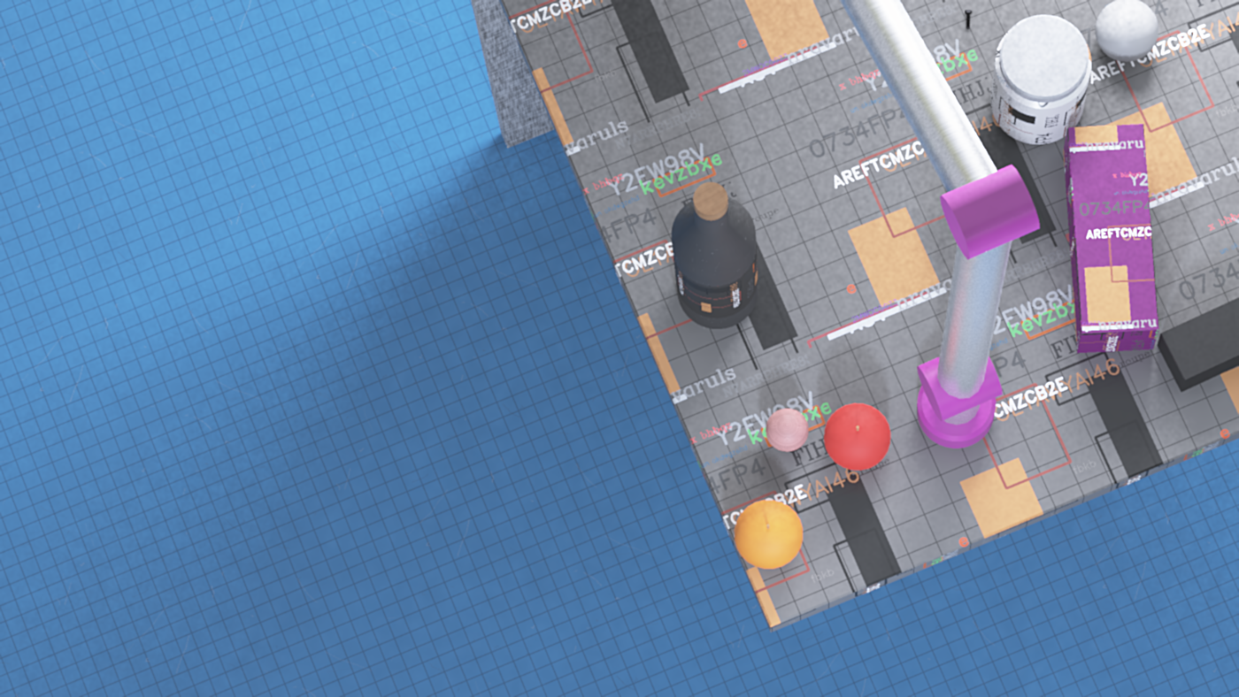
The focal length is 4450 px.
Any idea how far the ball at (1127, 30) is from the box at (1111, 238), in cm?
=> about 21 centimetres
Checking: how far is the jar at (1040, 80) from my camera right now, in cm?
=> about 406 centimetres
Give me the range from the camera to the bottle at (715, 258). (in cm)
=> about 396 centimetres
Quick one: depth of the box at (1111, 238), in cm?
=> about 409 centimetres
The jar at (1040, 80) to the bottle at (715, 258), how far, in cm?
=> about 36 centimetres
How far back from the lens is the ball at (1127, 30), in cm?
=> about 415 centimetres
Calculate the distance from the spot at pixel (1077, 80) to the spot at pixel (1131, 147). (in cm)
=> about 9 centimetres
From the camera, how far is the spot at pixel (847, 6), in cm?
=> about 359 centimetres
